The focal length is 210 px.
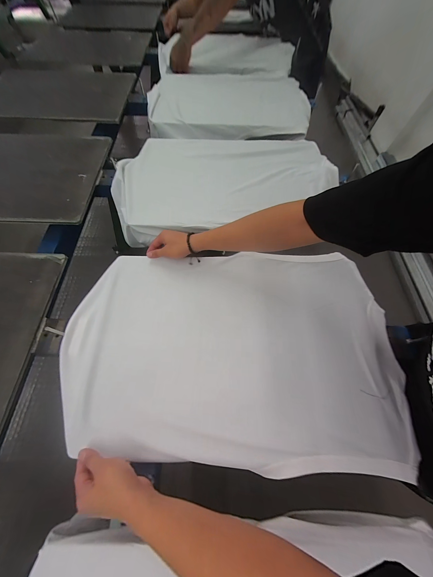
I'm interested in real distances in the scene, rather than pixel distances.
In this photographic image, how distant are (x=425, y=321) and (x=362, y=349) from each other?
0.256 meters

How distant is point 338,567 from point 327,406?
199 millimetres

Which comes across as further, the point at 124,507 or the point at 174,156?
the point at 174,156

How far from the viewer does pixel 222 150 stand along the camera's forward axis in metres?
0.679

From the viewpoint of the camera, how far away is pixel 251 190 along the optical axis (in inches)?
25.11

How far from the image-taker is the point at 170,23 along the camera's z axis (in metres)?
1.068

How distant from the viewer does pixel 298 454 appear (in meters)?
0.364

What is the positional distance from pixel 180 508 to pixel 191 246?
419mm

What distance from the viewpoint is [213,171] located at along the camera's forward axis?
2.108 ft

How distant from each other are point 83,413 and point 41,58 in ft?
5.222

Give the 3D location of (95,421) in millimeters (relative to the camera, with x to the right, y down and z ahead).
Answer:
(-219, 237, 379)

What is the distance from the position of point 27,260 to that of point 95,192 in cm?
29.1

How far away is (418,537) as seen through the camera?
0.337 meters

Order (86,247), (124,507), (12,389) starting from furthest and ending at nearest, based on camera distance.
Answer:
(86,247), (12,389), (124,507)

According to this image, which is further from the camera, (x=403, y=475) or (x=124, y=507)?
(x=403, y=475)

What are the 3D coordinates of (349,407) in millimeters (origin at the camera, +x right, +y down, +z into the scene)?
(257, 226, 413)

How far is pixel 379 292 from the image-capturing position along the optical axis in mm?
596

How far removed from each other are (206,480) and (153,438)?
0.162 m

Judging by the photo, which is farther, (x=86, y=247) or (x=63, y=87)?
(x=86, y=247)

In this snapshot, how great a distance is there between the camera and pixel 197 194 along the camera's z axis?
614mm

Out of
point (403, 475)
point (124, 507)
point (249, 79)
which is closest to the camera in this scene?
point (124, 507)

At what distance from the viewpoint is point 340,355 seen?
0.464 m

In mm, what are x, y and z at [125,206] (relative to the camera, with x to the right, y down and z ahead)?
(-276, -252, 614)
